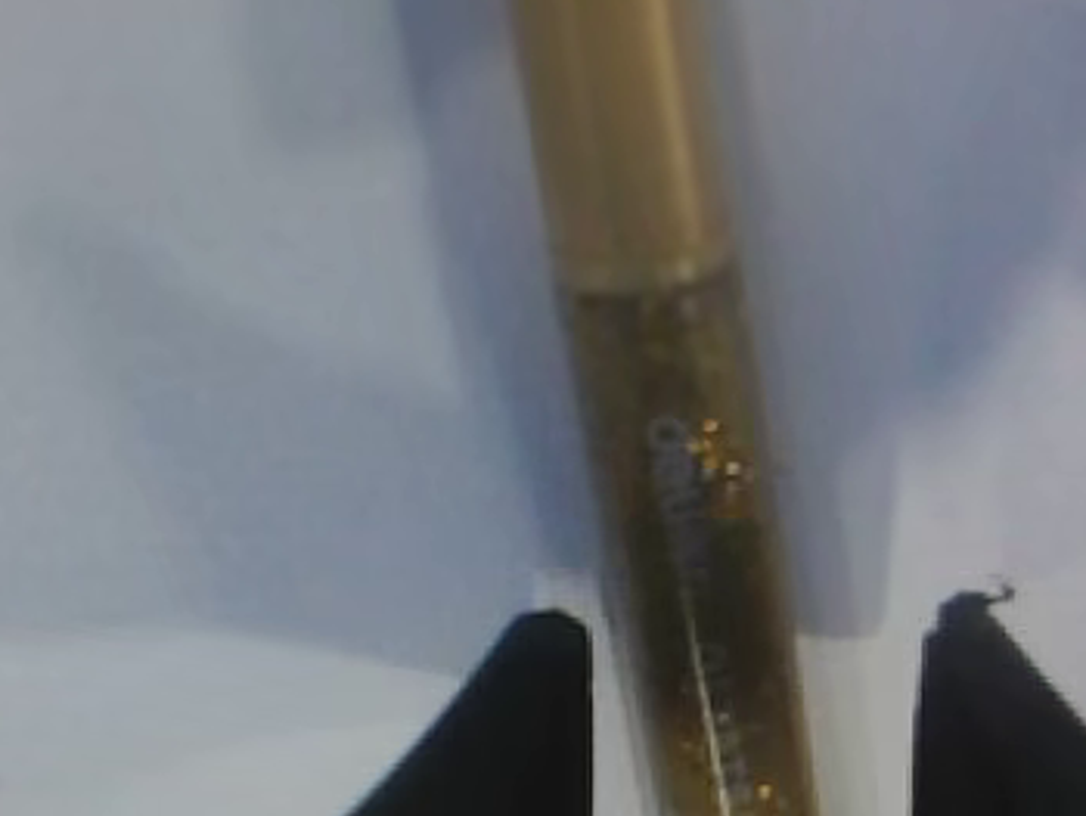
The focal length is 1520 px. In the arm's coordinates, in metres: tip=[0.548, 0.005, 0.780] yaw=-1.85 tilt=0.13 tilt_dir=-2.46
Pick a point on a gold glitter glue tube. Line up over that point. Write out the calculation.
Gold glitter glue tube: at (665, 463)
Spot straight below the gripper: (756, 701)
Error right in the picture: about -0.007 m
Error up in the picture: about 0.023 m
Picture right, in the arm's axes = (cos(yaw), sin(yaw)) = (cos(-1.85), sin(-1.85)) = (-0.276, -0.961)
Picture up, in the arm's axes = (-sin(yaw), cos(yaw)) = (0.961, -0.276)
Move = error right * picture right + error up * picture up = -0.007 * (-0.276, -0.961) + 0.023 * (0.961, -0.276) = (0.024, 0.000) m
Goal = tip + move = (0.548, 0.005) + (0.024, 0.000) = (0.572, 0.005) m
Length of the move = sqrt(0.024^2 + 0.000^2) = 0.024 m
Lined up before moving (within 0.02 m)? 0.024 >= 0.02, so no
